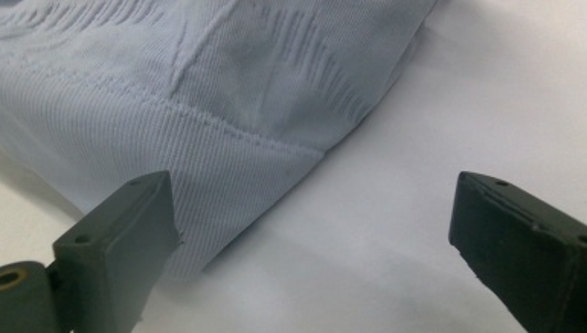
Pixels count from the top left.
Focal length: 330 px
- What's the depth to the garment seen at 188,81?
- The garment seen at 188,81 sits about 4.1 inches away.
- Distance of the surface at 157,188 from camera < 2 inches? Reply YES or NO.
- NO.
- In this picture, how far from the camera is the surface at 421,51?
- Depth: 7.8 inches.
